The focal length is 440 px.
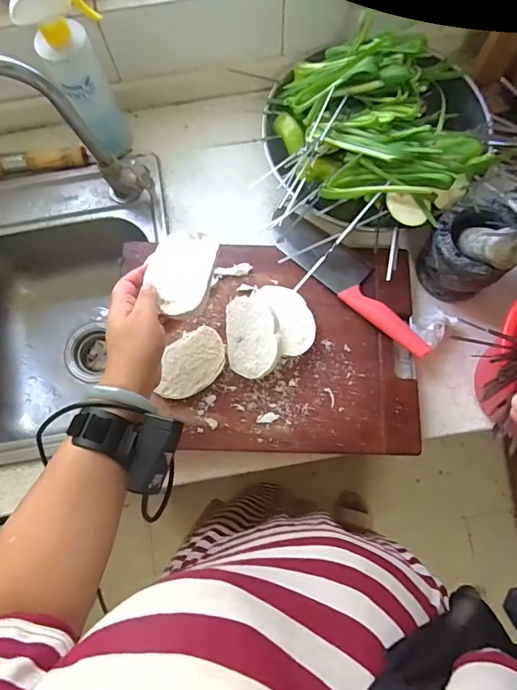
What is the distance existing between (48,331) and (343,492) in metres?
0.936

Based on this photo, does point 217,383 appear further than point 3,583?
Yes

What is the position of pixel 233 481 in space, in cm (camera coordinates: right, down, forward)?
(-7.5, 40.3, 130.9)

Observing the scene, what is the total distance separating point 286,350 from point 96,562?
0.303 metres

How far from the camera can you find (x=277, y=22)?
2.182 feet

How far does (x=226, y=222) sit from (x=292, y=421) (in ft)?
1.016

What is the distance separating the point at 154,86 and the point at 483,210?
1.744 feet

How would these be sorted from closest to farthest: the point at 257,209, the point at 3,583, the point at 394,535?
the point at 3,583
the point at 257,209
the point at 394,535

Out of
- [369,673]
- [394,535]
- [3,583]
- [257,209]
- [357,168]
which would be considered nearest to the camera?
[369,673]

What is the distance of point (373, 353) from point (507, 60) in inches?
19.11

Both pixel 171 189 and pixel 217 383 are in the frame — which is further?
pixel 171 189

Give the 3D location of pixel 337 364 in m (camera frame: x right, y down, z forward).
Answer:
(0.101, 0.025, 0.574)

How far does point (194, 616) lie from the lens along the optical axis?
26.4 cm

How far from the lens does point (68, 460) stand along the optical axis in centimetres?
38.2

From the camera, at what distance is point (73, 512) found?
1.212 feet

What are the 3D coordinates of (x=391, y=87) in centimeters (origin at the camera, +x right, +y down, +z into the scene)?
(16.4, -31.8, 54.9)

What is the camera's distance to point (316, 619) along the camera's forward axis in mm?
302

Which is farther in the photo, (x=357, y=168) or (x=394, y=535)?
(x=394, y=535)

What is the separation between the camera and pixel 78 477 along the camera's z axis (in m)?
0.378

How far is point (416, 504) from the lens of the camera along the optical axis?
4.067 ft

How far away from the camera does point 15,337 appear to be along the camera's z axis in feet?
2.519

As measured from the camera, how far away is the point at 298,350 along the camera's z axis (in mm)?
557

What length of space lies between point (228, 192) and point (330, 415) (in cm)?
37.3
